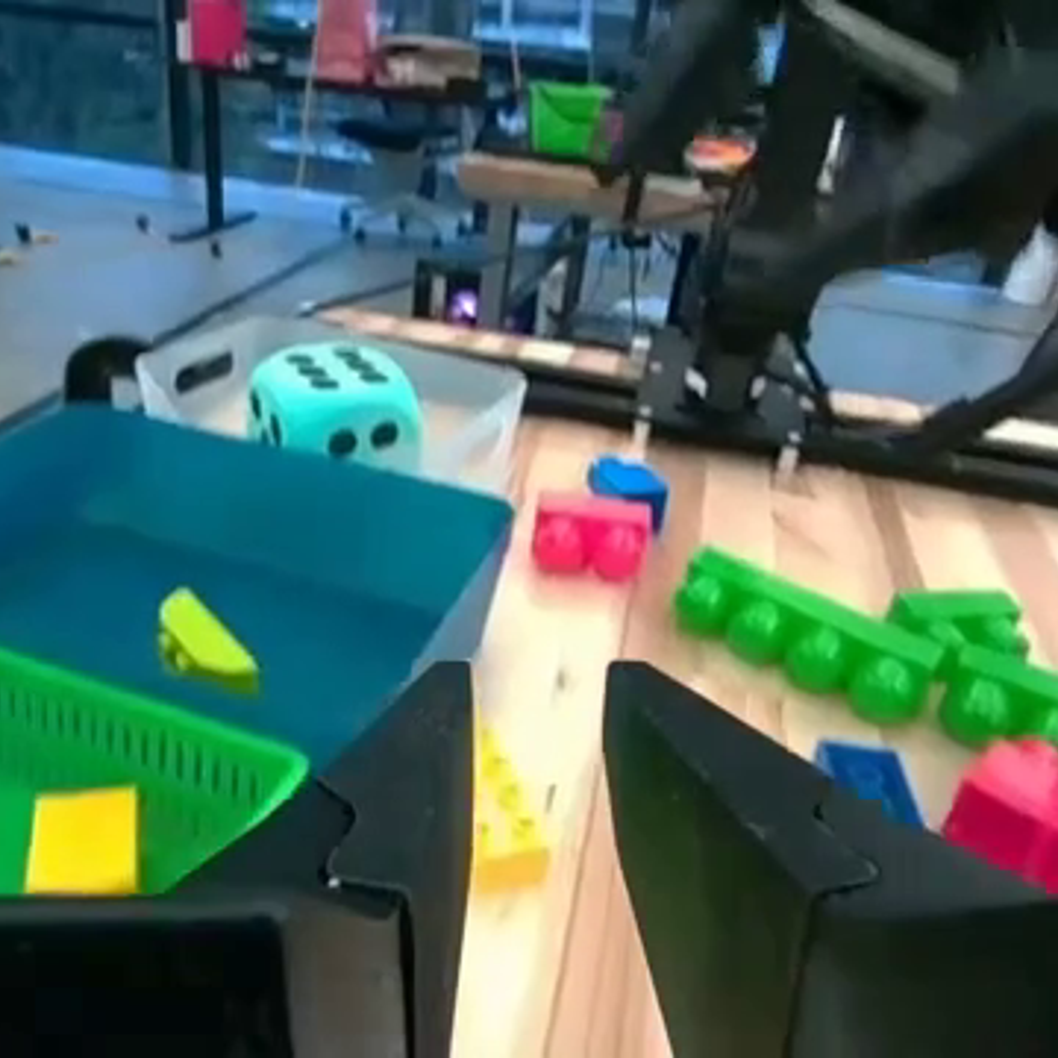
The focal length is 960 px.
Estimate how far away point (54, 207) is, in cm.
478.1
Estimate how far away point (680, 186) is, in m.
1.793
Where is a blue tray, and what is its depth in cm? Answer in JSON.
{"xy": [24, 548], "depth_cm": 49.0}
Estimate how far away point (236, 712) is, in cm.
30.9
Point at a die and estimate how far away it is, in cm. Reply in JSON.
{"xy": [330, 392], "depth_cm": 50.6}
